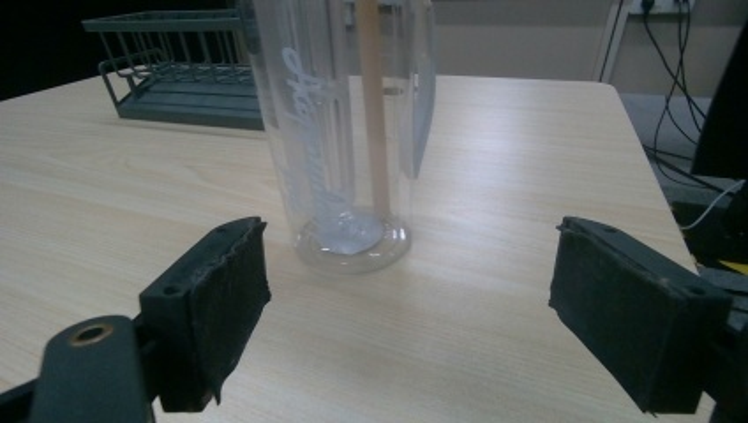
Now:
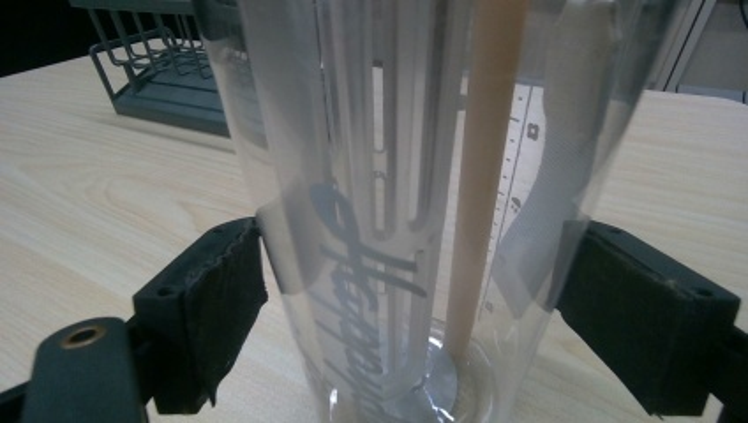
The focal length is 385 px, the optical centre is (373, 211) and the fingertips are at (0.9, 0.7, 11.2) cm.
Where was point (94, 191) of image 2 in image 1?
[115, 164]
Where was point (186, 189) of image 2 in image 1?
[189, 158]
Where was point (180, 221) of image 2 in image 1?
[189, 175]
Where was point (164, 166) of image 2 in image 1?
[169, 147]
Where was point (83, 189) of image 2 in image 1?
[106, 163]
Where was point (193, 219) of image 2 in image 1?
[198, 173]
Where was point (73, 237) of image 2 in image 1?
[106, 189]
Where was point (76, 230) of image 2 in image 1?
[108, 185]
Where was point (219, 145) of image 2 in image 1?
[211, 132]
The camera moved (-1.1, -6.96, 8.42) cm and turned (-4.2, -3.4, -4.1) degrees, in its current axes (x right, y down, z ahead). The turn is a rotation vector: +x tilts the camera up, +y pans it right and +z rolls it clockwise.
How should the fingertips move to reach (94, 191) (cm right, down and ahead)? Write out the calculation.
In image 1: (115, 164)
Lens distortion: small
Corrected for the turn = (115, 164) rotated by (4.2, 3.4, 4.1) degrees = (149, 120)
Parallax in y = 120 - 191 = -71 px
Pixels from centre = 120 - 211 = -91 px
Depth = (focal length × move down - pixels from centre × move ahead) / parallax = (385 × (-6.96) - (-91) × 8.42) / (-71) = (-2679.6 - (-766.22)) / (-71) = -1913.38 / (-71) = 26.9 cm
Right of the camera ≈ -19.7 cm
Down from the camera ≈ -1.4 cm
Offset = (right, down, depth) - fingertips = (-19.7, -1.4, 26.9) - (0.9, 0.7, 11.2) = (-20.6, -2.1, 15.7) cm
Between the fingers? no
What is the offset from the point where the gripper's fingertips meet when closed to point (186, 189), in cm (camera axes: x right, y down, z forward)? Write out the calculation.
In image 1: (189, 158)
Lens distortion: small
Corrected for the turn = (189, 158) rotated by (4.2, 3.4, 4.1) degrees = (219, 119)
Parallax in y = 119 - 189 = -70 px
Pixels from centre = 119 - 211 = -92 px
Depth = (focal length × move down - pixels from centre × move ahead) / parallax = (385 × (-6.96) - (-92) × 8.42) / (-70) = (-2679.6 - (-774.64)) / (-70) = -1904.96 / (-70) = 27.2 cm
Right of the camera = (x - centre x) × depth / focal length = (186 - 373) × 27.2 / 385 = -13.2 cm
Down from the camera = (y - centre y) × depth / focal length = (189 - 211) × 27.2 / 385 = -1.6 cm
Offset = (right, down, depth) - fingertips = (-13.2, -1.6, 27.2) - (0.9, 0.7, 11.2) = (-14.1, -2.3, 16.0) cm
Between the fingers? no
